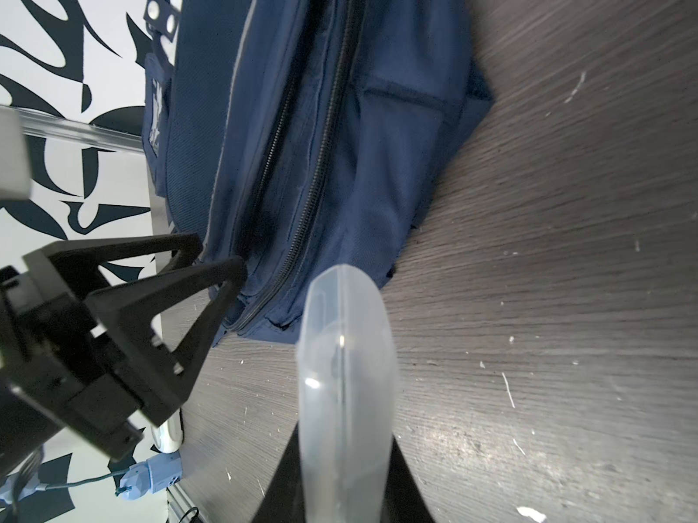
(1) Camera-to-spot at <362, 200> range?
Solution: 14.6cm
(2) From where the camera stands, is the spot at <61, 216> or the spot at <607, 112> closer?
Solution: The spot at <607, 112>
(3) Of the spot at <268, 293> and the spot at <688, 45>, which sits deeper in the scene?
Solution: The spot at <268, 293>
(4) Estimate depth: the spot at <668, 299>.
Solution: 11.0cm
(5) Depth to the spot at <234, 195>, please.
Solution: 19.8cm
